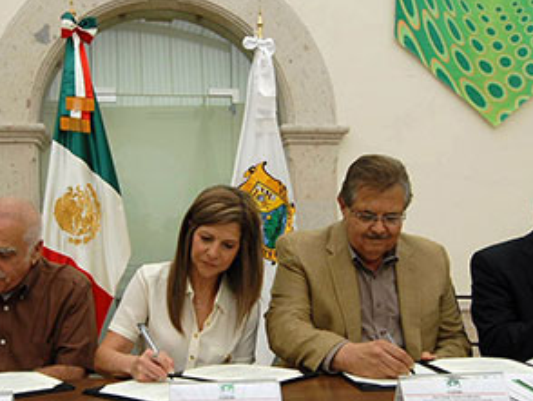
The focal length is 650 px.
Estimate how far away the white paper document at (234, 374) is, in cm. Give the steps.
Edge pixels: (182, 372), (303, 374)
Actual size ~ 30.8 cm
Size in pixels = sqrt((303 - 182)**2 + (374 - 372)**2) = 121 px
Depth = focal length * actual size / size in pixels = 650 * 30.8 / 121 = 165.5 cm
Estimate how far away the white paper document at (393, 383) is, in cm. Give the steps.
Edge pixels: (352, 383), (436, 371)
Actual size ~ 19.8 cm
Size in pixels = sqrt((436 - 352)**2 + (383 - 371)**2) = 85 px
Depth = focal length * actual size / size in pixels = 650 * 19.8 / 85 = 151.4 cm
